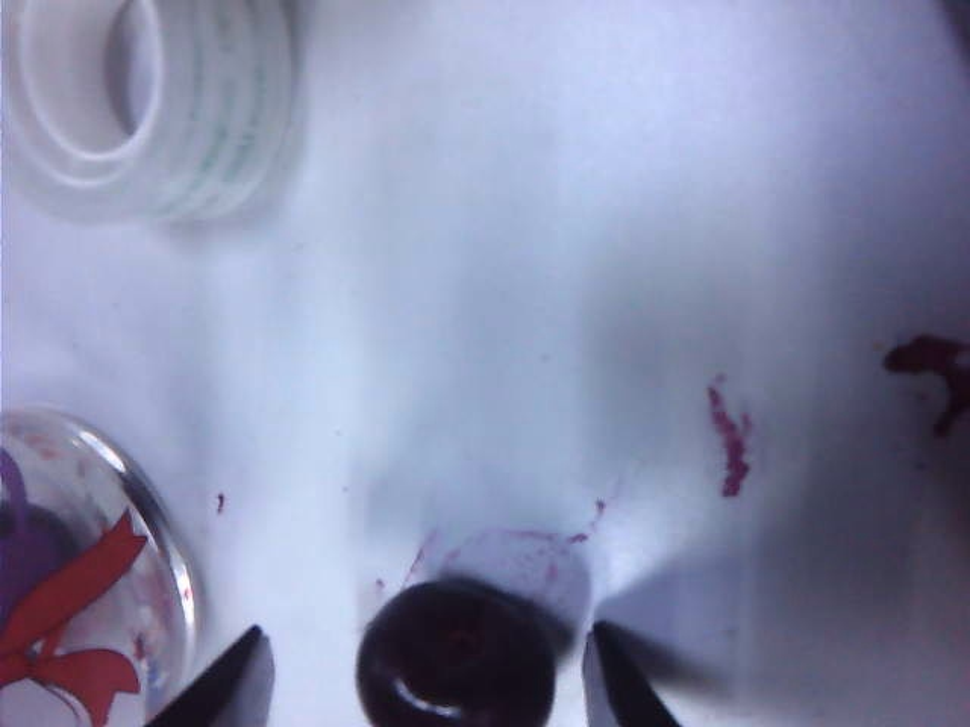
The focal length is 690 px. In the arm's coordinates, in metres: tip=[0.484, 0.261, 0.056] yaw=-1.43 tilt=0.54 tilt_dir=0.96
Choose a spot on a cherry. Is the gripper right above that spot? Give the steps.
Cherry: at (453, 661)
Going straight down, the gripper lands at: (429, 629)
Offset right in the picture ~ 0.005 m
Offset up in the picture ~ -0.003 m
Picture right, in the arm's axes = (cos(yaw), sin(yaw)) = (cos(-1.43), sin(-1.43)) = (0.140, -0.990)
Picture up, in the arm's axes = (-sin(yaw), cos(yaw)) = (0.990, 0.140)
Move = offset right * picture right + offset up * picture up = 0.005 * (0.140, -0.990) + (-0.003) * (0.990, 0.140) = (-0.002, -0.005) m
Goal = tip + move = (0.484, 0.261) + (-0.002, -0.005) = (0.482, 0.256) m
Distance to move = sqrt((-0.002)**2 + (-0.005)**2) = 0.005 m
Lined up (within 0.02 m)? 0.005 < 0.02, so yes
